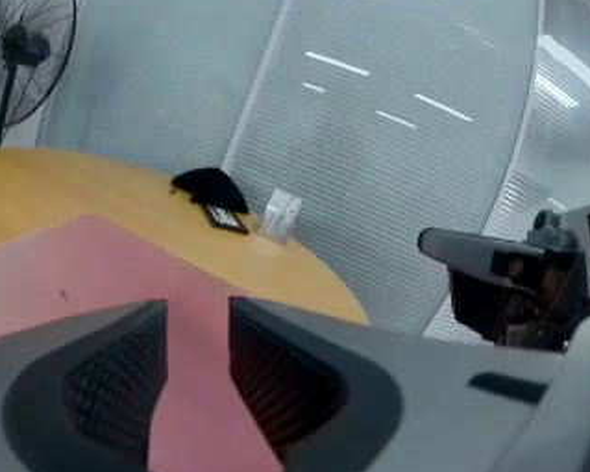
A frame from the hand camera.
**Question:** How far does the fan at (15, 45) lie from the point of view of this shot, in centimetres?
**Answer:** I'd say 51.2 centimetres.

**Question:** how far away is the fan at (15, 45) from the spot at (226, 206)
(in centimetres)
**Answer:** Just about 102.7 centimetres.

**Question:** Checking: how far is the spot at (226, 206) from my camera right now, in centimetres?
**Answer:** Roughly 85.8 centimetres from the viewpoint.

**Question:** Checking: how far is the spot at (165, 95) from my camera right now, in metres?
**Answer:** That's 0.945 metres.

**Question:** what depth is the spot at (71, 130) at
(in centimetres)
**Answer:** Looks like 96.1 centimetres.

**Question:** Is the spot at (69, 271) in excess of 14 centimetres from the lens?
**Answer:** yes

